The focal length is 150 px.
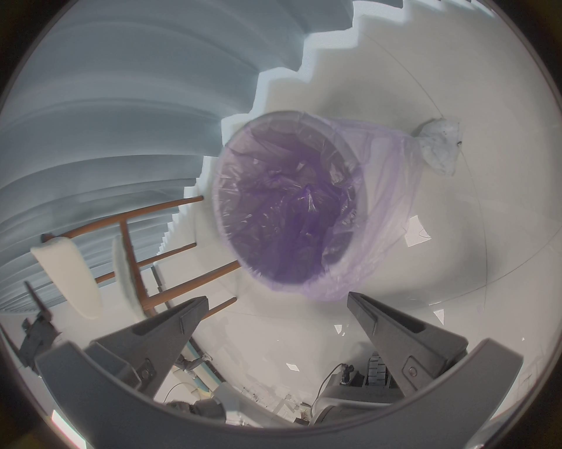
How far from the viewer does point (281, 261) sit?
0.738 feet

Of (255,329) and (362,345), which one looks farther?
(255,329)

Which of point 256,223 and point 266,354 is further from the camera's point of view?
point 266,354

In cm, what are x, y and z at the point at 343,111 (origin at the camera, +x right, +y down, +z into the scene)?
(15.1, -27.1, 29.4)

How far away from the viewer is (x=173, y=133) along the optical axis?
35.7cm

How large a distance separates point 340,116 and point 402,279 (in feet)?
1.40

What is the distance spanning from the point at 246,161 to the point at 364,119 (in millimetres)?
288

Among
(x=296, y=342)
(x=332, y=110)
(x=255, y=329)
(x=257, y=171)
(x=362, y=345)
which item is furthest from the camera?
(x=255, y=329)

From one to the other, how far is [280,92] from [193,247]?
955 mm

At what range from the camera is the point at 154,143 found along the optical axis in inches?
12.67

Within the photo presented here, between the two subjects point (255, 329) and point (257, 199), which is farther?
point (255, 329)

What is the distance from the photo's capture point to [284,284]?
0.616 feet

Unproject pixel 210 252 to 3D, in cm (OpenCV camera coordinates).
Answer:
(-39.6, 15.4, 80.8)

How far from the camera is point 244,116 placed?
0.45m

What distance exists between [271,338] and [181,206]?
0.96 meters

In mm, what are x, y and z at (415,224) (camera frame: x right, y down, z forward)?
(293, -1, 262)

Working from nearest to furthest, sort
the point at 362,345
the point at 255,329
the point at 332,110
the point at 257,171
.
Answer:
the point at 257,171, the point at 332,110, the point at 362,345, the point at 255,329

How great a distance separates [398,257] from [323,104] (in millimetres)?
415

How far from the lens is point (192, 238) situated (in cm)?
90.4

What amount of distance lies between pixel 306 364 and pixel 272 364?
328 millimetres

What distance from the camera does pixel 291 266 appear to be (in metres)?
0.22

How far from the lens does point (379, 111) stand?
0.826 ft

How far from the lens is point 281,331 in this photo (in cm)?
61.8
